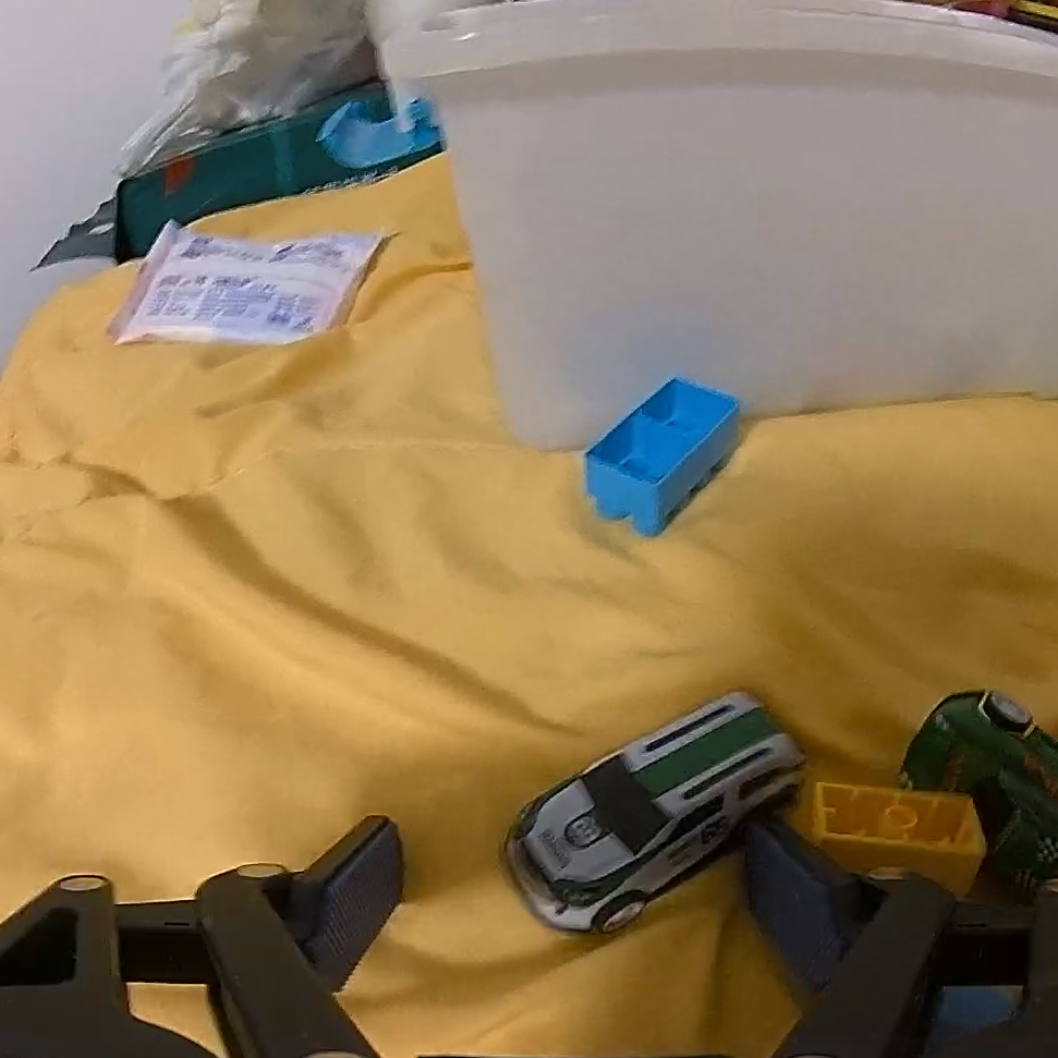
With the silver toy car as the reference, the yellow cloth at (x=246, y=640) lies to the left in the picture.
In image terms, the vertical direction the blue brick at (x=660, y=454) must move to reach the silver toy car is down.
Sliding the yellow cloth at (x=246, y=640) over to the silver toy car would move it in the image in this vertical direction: down.
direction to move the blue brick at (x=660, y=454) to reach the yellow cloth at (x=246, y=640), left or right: left
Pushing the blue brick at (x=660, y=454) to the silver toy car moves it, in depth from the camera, closer
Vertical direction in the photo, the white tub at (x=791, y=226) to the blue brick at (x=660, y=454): down.
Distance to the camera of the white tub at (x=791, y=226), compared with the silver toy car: farther.
